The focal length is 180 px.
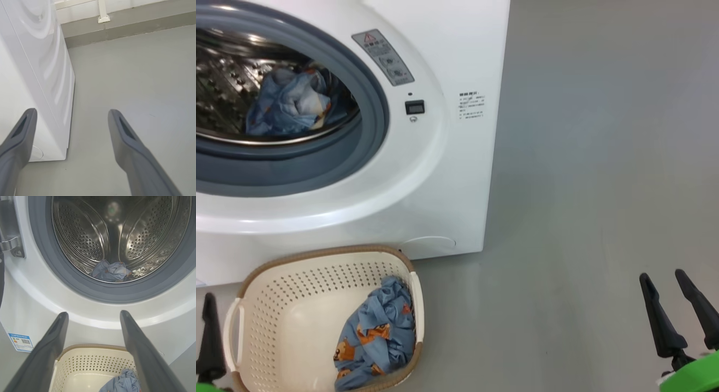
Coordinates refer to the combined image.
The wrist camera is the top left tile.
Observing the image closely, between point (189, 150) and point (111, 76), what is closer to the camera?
point (189, 150)

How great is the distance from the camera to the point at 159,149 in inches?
19.65

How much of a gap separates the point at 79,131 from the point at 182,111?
30.5 cm

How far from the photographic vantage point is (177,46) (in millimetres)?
812

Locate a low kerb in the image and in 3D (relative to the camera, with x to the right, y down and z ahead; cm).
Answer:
(162, 7), at (34.2, -47.9, 98.6)

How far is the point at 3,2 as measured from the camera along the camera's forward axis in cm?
25.6

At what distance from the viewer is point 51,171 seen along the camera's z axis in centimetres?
50.4

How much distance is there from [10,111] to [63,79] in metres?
0.25

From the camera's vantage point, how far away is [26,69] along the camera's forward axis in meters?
0.32

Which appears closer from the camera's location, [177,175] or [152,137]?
[177,175]

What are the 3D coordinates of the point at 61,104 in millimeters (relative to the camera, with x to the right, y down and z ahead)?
(-105, 20, 515)

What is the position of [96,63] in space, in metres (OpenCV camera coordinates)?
(-0.009, -0.159, 0.840)

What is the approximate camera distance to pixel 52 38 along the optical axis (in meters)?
0.50

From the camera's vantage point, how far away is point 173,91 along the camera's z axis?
0.63 m

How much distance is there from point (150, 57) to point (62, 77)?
1.358 ft

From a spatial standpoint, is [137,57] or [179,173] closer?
[179,173]

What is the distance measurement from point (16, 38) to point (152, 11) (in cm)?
87.9

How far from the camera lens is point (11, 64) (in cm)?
27.8
